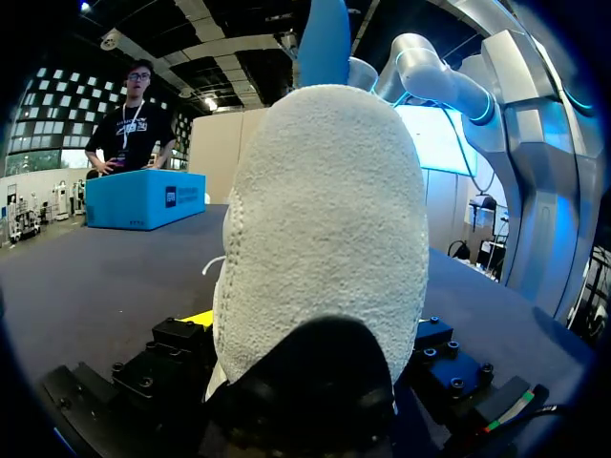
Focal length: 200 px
pixel (203, 101) farther than pixel (242, 124) by - 94.5 inches.
depth to pixel (139, 187) - 13.3 inches.
d(pixel (203, 101), pixel (209, 298)) - 263.2 inches.
